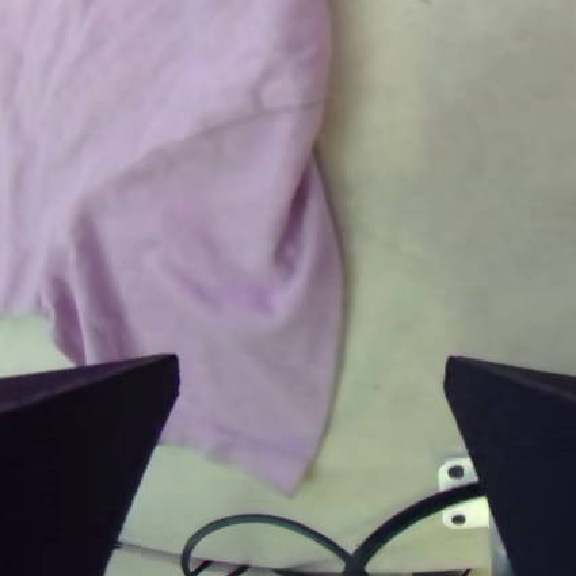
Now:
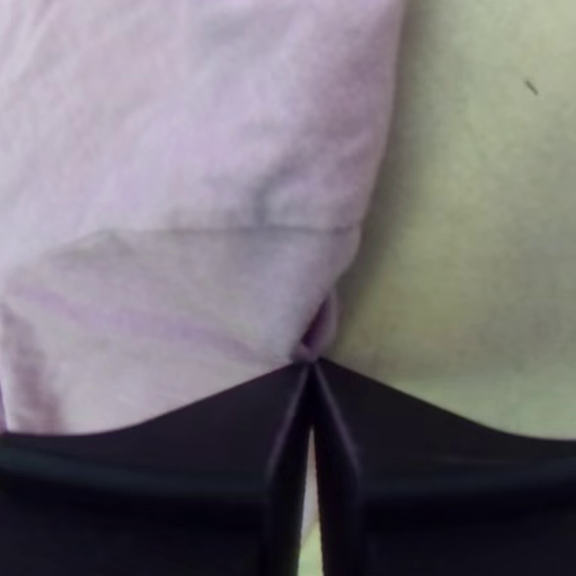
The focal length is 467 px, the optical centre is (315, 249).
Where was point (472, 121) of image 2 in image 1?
[389, 29]
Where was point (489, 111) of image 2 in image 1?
[399, 21]
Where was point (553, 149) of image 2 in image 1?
[449, 37]
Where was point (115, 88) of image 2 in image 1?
[149, 55]
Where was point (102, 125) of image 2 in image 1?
[143, 81]
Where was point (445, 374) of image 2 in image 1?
[410, 212]
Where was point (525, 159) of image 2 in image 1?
[430, 47]
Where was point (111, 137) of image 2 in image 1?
[151, 88]
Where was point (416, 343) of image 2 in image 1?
[384, 190]
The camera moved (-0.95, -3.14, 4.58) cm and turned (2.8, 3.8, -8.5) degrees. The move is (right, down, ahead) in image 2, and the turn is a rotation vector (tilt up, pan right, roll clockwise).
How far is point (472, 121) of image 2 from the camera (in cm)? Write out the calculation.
Same point in image 1: (389, 29)
Lens distortion: too large to triangulate
Depth by eye ≈ 9.0 cm
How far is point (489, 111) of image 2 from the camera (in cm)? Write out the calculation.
Same point in image 1: (399, 21)
Lens distortion: too large to triangulate
Depth by eye ≈ 8.9 cm
